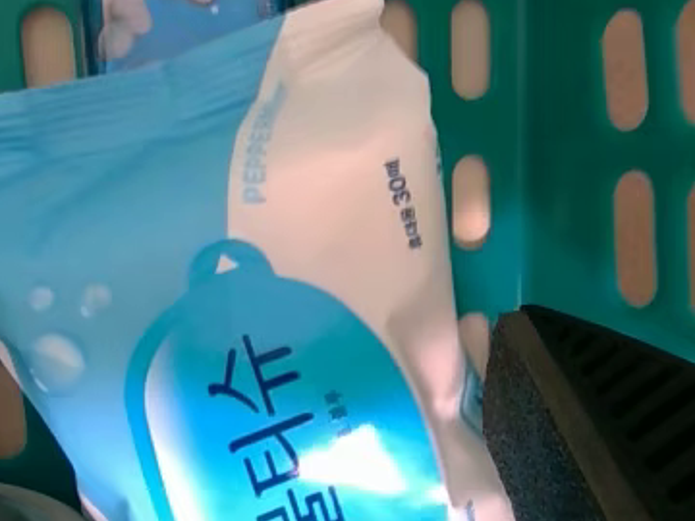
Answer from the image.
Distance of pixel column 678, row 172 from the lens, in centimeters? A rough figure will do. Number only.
14

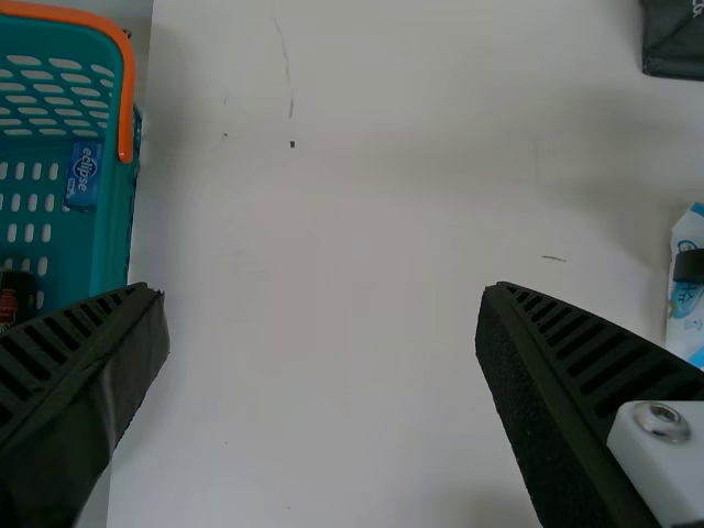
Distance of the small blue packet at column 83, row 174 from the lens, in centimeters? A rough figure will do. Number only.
47

